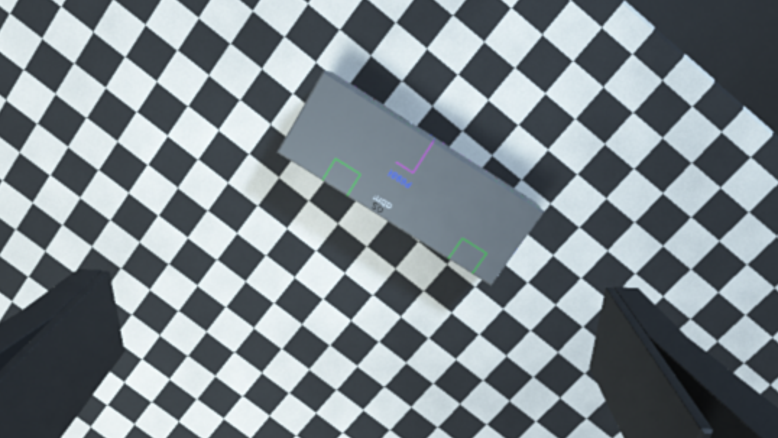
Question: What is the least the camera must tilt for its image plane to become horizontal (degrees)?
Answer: Approximately 14 deg

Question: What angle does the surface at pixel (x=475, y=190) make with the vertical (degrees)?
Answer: Approximately 90 deg

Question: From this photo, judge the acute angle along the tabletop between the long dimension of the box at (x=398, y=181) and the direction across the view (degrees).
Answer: Approximately 32 deg

